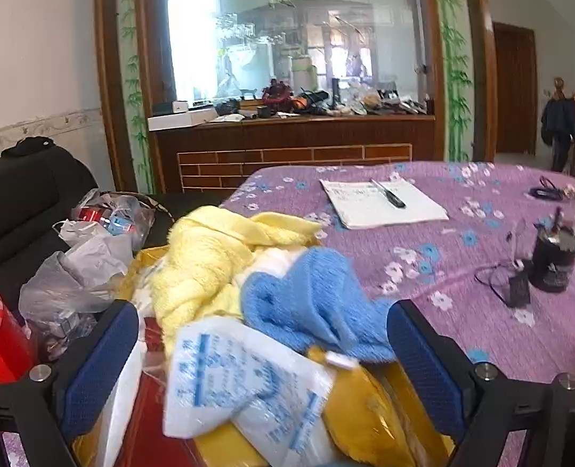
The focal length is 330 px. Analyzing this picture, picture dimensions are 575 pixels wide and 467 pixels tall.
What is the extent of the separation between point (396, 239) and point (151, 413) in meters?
0.361

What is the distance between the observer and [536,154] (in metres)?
3.964

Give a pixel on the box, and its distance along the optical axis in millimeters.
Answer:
(158, 464), 130 millimeters

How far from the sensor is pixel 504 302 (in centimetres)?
27.8

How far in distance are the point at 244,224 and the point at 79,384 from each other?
197 mm

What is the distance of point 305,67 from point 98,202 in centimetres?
102.2

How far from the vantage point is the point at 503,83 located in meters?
3.766

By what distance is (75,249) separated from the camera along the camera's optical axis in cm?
83.4

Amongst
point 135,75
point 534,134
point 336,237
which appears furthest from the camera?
point 534,134

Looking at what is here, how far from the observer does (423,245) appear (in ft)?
1.225

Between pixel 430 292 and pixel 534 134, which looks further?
pixel 534 134

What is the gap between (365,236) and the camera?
43.8 cm

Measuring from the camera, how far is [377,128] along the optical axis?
1.196m

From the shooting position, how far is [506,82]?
147.44 inches

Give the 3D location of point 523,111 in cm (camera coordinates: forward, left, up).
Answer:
(384.2, -370.4, 177.5)

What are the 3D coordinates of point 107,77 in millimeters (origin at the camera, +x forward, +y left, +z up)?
(1273, 863, 745)

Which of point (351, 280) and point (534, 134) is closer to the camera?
point (351, 280)

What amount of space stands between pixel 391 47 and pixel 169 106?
3.311ft
